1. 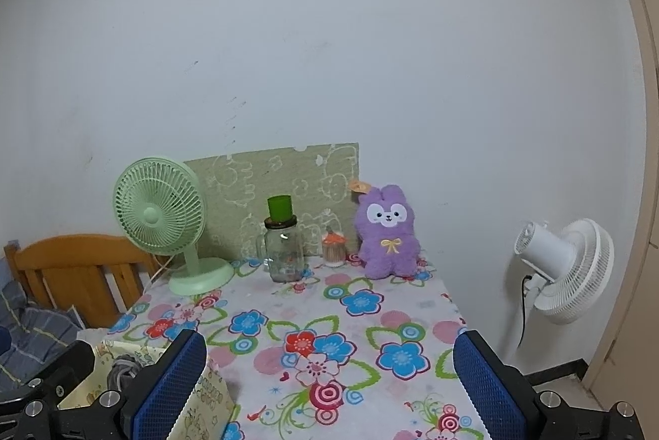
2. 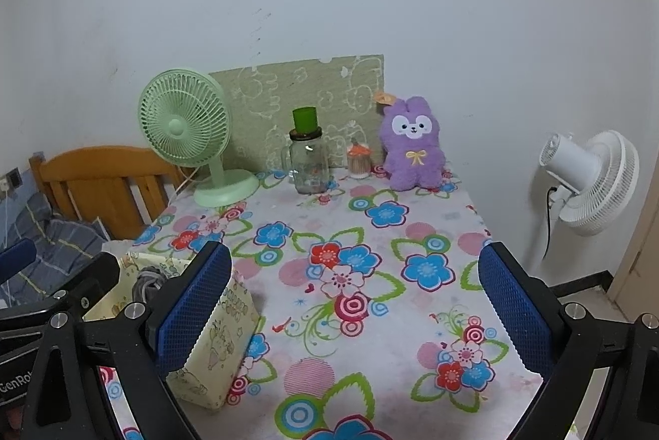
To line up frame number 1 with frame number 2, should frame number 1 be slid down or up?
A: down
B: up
B
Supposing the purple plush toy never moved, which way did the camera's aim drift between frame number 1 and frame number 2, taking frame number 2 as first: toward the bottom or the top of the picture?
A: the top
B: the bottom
A
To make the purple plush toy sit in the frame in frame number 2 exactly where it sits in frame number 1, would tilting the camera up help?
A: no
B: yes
B
